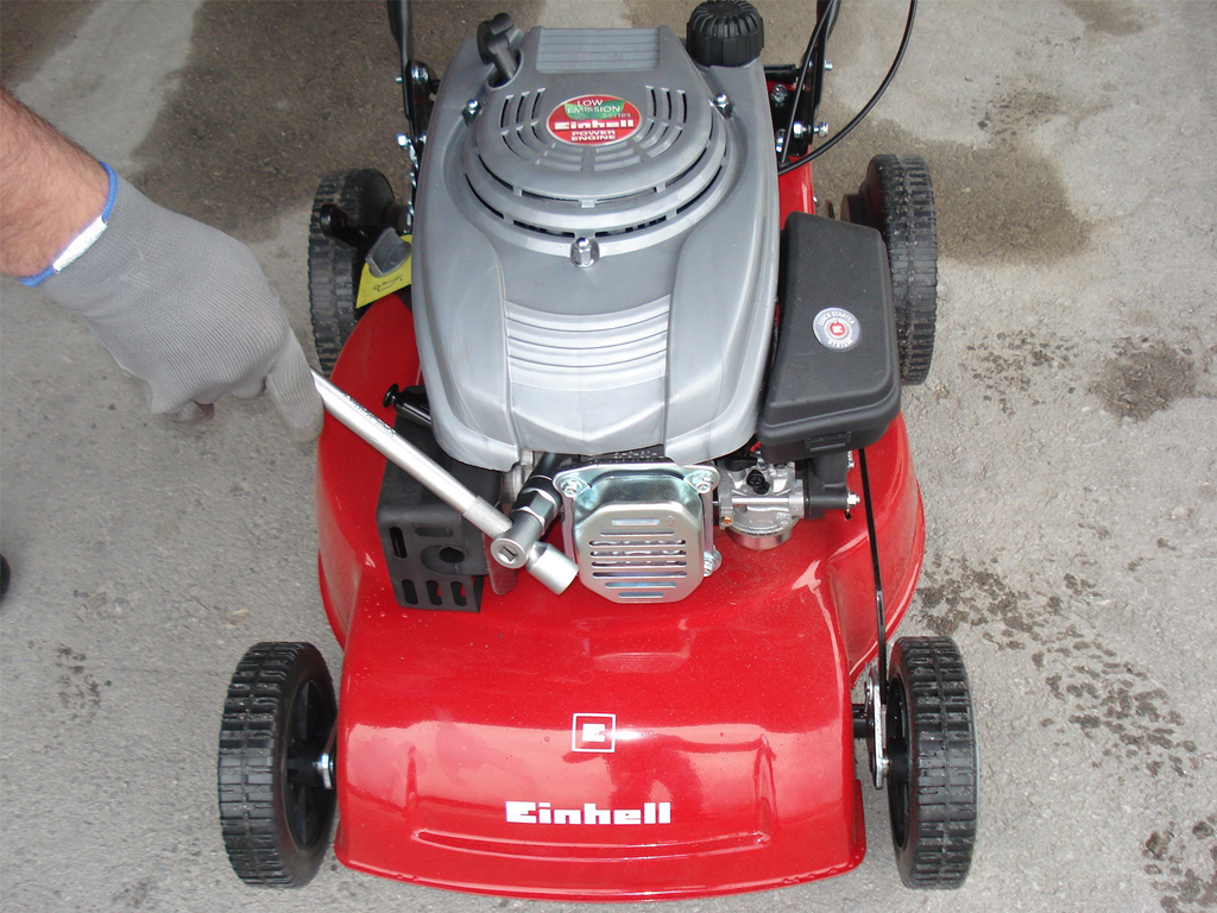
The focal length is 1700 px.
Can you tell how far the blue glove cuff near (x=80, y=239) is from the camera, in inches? 42.7 in
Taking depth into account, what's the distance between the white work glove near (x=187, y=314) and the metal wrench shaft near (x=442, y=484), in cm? 19.9 cm
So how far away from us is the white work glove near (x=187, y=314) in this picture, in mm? 1100 mm
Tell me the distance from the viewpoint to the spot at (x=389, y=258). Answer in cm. 143.1 cm
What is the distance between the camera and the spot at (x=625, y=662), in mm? 1190 mm
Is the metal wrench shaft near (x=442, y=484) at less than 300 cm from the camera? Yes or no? yes
